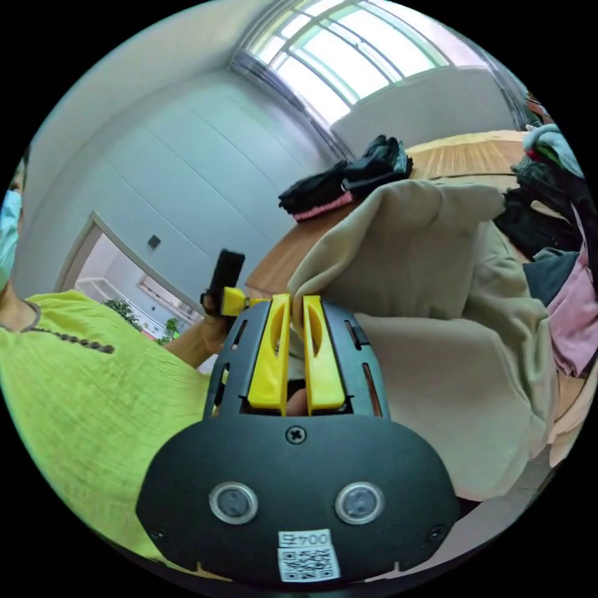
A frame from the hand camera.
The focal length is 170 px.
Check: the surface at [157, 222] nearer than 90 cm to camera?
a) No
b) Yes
a) No
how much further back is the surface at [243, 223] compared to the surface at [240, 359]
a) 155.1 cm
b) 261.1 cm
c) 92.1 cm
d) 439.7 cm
a) 155.1 cm
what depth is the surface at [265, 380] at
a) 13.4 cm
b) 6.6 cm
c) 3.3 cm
b) 6.6 cm
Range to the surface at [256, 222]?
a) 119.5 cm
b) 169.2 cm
b) 169.2 cm
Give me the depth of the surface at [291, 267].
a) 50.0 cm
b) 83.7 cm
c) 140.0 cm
b) 83.7 cm
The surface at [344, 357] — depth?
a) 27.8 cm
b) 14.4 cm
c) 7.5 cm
c) 7.5 cm
